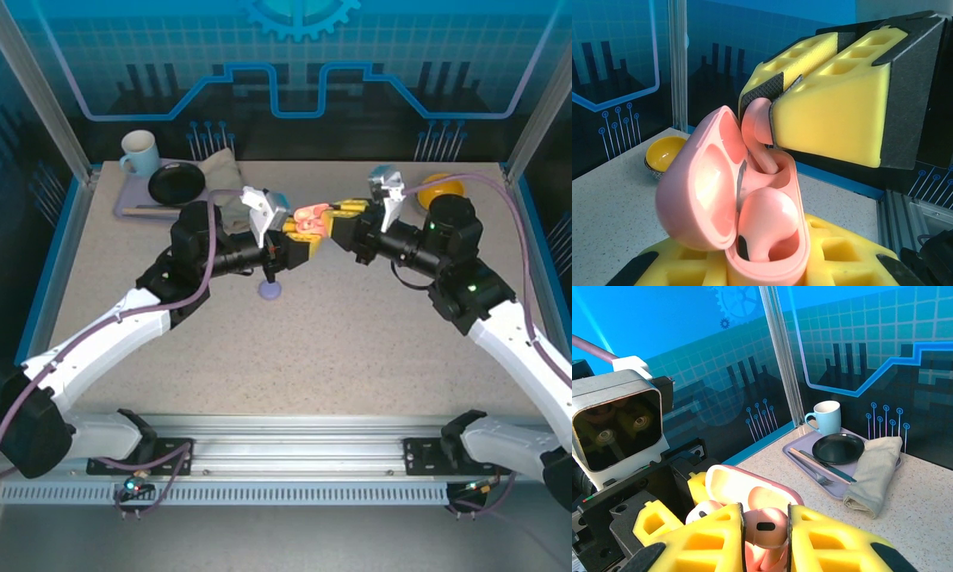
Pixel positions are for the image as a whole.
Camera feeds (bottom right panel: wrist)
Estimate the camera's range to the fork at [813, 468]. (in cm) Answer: The range from the camera to the fork at [813, 468] is 67.1 centimetres.
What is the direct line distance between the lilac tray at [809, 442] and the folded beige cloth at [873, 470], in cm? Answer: The actual distance between the lilac tray at [809, 442] and the folded beige cloth at [873, 470] is close to 25.1 centimetres.
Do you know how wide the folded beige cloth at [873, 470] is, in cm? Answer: The folded beige cloth at [873, 470] is approximately 9.0 centimetres in width.
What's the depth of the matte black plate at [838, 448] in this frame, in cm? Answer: In camera coordinates, the matte black plate at [838, 448] has a depth of 71.0 centimetres.
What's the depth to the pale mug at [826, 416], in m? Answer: The pale mug at [826, 416] lies at roughly 0.733 metres from the camera.
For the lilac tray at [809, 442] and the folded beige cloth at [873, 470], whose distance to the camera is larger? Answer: When the lilac tray at [809, 442] and the folded beige cloth at [873, 470] are compared by camera distance, the farther is the lilac tray.
